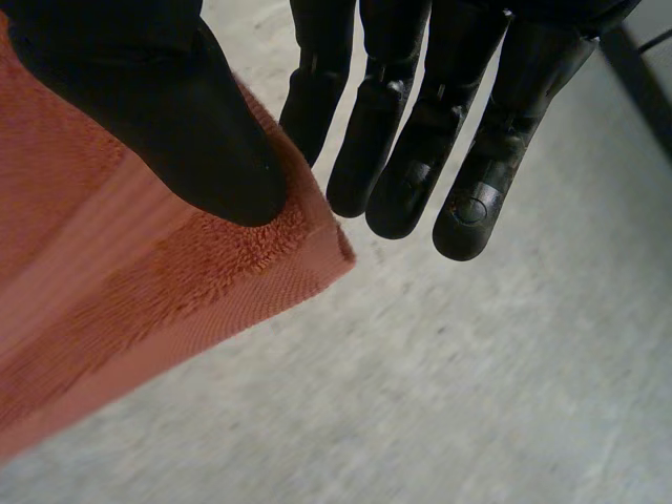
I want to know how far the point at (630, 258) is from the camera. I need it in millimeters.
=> 958
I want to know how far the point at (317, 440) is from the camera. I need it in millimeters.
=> 583
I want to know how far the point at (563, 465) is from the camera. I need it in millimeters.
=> 768
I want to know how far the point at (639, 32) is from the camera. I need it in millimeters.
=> 976
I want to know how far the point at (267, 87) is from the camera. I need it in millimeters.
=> 574
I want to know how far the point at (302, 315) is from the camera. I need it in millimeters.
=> 610
